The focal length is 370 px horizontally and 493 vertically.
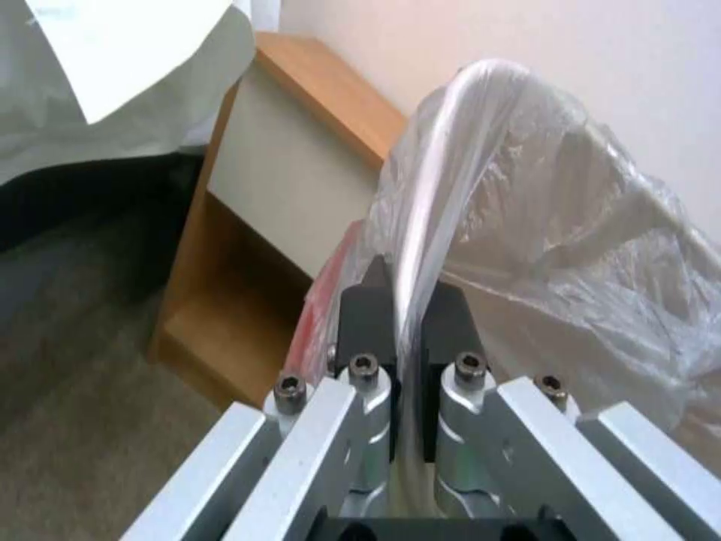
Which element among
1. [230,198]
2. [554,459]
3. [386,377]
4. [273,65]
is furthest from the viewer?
[230,198]

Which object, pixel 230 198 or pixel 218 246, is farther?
pixel 218 246

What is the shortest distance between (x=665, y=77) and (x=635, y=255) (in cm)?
67.7

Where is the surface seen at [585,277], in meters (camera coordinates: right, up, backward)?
(0.104, -0.002, -0.170)

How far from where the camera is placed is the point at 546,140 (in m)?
0.146

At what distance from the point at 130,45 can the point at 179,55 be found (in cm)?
2.3

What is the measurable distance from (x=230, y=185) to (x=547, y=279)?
0.416 meters

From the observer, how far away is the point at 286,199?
1.549 feet

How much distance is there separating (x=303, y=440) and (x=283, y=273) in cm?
79.4

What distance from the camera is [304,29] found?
719 mm

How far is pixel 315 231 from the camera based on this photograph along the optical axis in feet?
1.568

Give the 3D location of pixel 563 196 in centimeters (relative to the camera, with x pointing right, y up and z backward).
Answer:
(8.7, 2.4, -15.8)

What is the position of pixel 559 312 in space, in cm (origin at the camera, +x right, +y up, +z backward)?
(9.5, -1.5, -17.6)

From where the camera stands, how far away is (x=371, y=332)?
104 mm

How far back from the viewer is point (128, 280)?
27.04 inches

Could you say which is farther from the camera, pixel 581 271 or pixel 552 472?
pixel 581 271

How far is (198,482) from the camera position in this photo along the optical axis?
0.070 m

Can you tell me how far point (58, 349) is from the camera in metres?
0.547

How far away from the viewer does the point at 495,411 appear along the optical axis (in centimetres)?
8.3

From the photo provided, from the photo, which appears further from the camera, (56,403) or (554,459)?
(56,403)

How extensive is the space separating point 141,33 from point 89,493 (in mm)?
487

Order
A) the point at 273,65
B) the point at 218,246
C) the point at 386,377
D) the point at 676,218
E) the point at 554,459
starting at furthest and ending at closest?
1. the point at 218,246
2. the point at 273,65
3. the point at 676,218
4. the point at 386,377
5. the point at 554,459

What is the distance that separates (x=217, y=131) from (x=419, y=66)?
412mm
